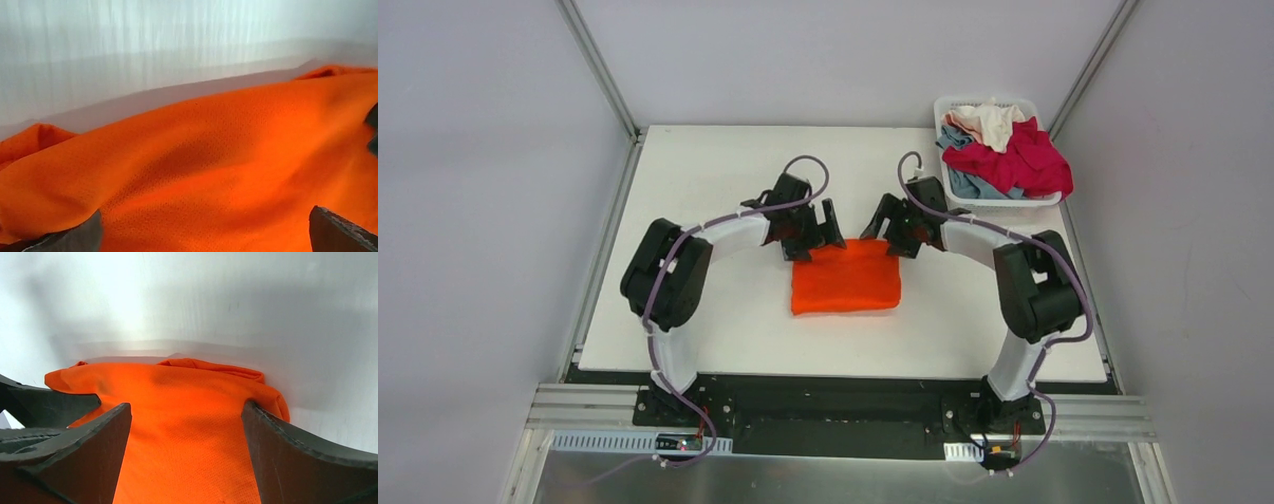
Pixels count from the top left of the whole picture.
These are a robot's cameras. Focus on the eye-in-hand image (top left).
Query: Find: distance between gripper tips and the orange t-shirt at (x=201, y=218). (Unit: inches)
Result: 0.7
